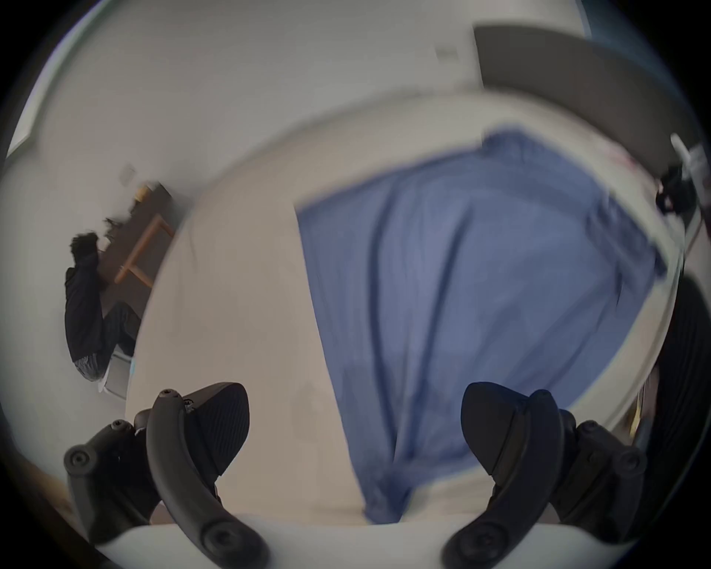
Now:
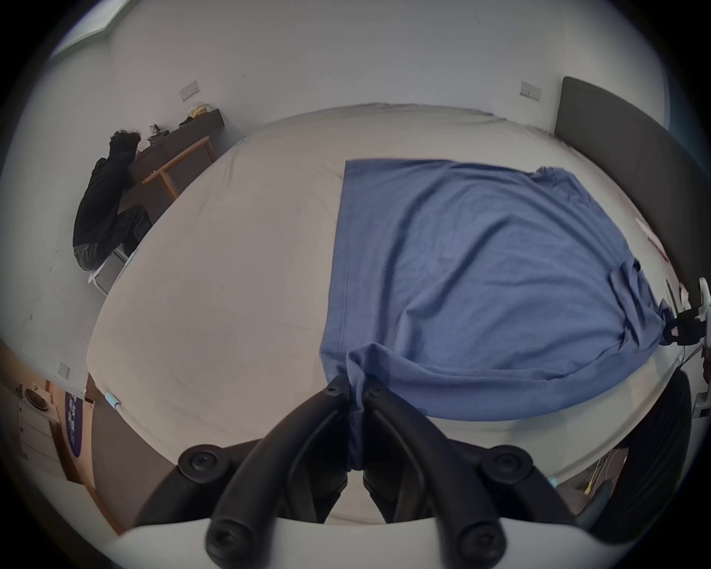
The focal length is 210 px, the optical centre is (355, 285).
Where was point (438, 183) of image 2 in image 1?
[391, 200]
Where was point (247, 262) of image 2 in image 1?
[242, 350]
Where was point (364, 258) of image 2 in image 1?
[347, 315]
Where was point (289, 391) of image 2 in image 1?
[327, 459]
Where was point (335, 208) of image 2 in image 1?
[302, 266]
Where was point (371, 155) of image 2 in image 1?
[317, 190]
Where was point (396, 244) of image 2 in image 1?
[372, 289]
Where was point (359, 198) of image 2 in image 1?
[320, 247]
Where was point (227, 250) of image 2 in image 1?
[219, 342]
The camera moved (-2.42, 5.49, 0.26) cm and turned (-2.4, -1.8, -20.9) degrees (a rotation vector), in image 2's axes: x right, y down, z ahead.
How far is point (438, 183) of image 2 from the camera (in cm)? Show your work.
Same point in image 1: (391, 200)
Lens distortion: too large to triangulate
Estimated depth ≈ 33.9 cm
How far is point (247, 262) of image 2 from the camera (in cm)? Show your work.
Same point in image 1: (242, 350)
Lens distortion: too large to triangulate
Estimated depth ≈ 28.2 cm
